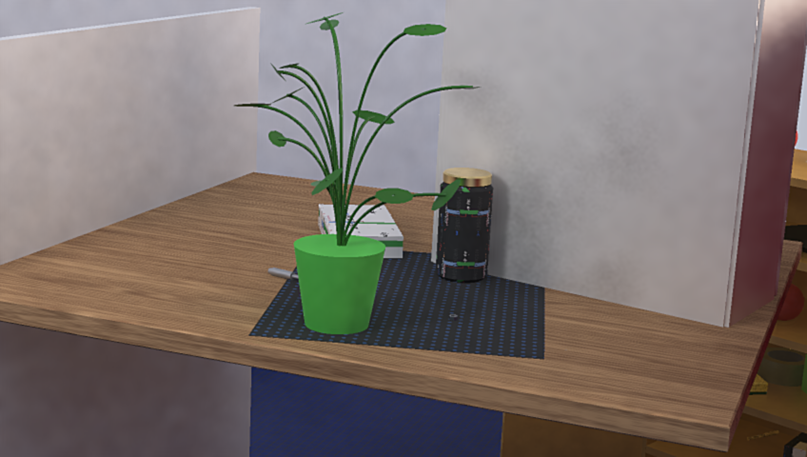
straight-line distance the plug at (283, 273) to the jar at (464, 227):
0.26 m.
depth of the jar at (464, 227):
1.85 m.
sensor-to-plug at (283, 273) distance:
1.85 m.
